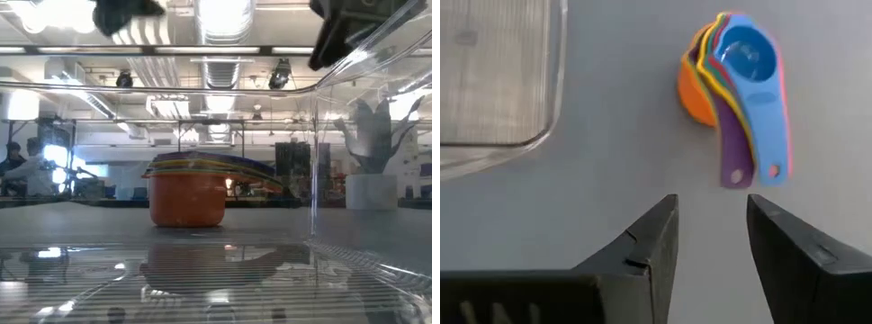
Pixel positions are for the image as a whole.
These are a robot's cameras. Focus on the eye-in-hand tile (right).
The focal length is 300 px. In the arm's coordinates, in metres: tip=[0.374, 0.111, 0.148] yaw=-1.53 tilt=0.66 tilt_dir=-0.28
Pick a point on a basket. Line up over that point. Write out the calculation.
Basket: pixel (479, 73)
Spot straight below the gripper: (665, 228)
Gap right in the picture ~ -0.145 m
Gap up in the picture ~ 0.109 m
Picture right, in the arm's axes = (cos(yaw), sin(yaw)) = (cos(-1.53), sin(-1.53)) = (0.041, -0.999)
Picture up, in the arm's axes = (-sin(yaw), cos(yaw)) = (0.999, 0.041)
Move = gap right * picture right + gap up * picture up = -0.145 * (0.041, -0.999) + 0.109 * (0.999, 0.041) = (0.103, 0.149) m
Target = tip + move = (0.374, 0.111) + (0.103, 0.149) = (0.477, 0.260) m
Length of the move = sqrt(0.103**2 + 0.149**2) = 0.181 m
Already lined up (within 0.02 m)? 0.181 >= 0.02, so no
